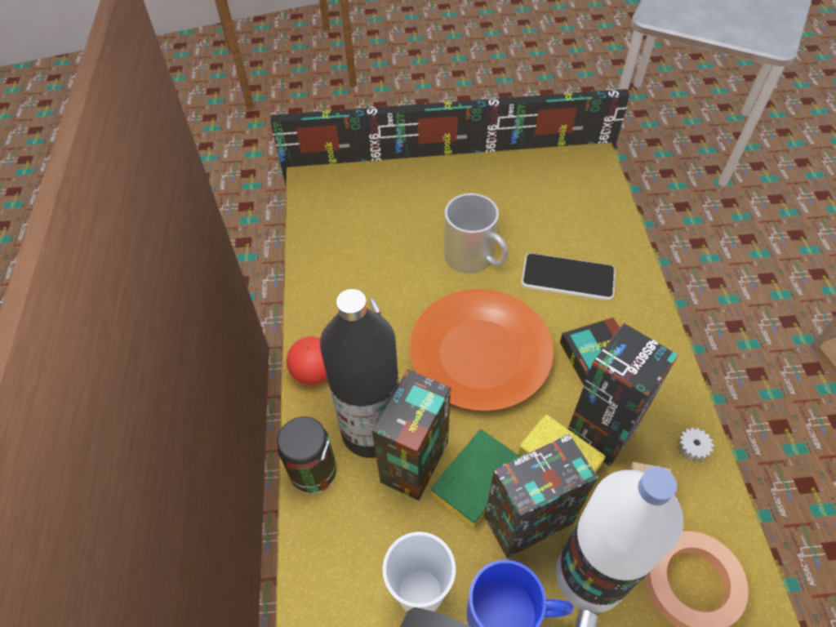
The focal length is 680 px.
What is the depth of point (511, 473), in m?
0.758
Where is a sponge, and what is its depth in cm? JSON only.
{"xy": [472, 477], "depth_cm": 90.1}
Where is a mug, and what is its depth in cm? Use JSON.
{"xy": [510, 598], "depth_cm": 83.3}
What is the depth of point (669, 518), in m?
0.621
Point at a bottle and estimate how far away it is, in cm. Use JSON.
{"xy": [359, 369], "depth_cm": 75.3}
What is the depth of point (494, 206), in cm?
108.3
